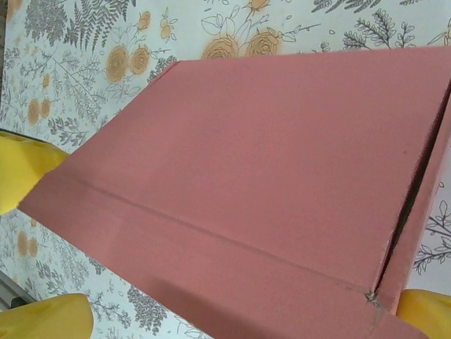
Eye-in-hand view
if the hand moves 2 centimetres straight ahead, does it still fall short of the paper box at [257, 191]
Yes.
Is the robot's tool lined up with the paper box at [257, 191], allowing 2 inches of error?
Yes.
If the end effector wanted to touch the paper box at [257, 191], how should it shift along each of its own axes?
Right 0.6 centimetres, then up 2.3 centimetres, then forward 3.4 centimetres.
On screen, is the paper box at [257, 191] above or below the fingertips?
Above.
